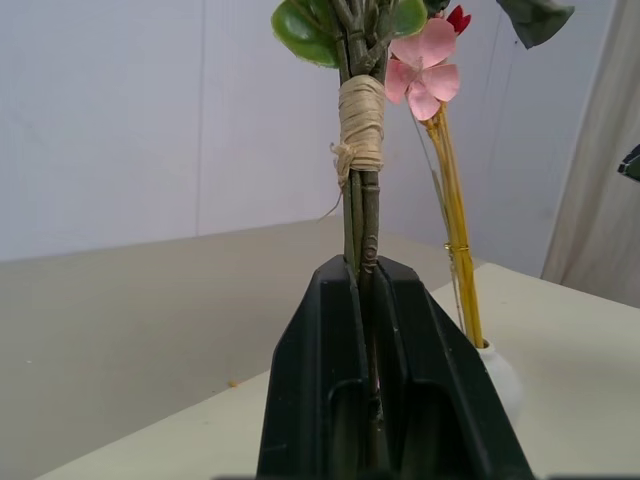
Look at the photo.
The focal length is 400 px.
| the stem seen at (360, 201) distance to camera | 91mm |
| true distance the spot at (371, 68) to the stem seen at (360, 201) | 33mm |
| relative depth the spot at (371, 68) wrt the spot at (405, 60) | -76mm |
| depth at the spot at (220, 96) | 670mm |
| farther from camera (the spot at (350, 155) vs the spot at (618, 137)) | the spot at (618, 137) |
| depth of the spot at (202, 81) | 639mm |
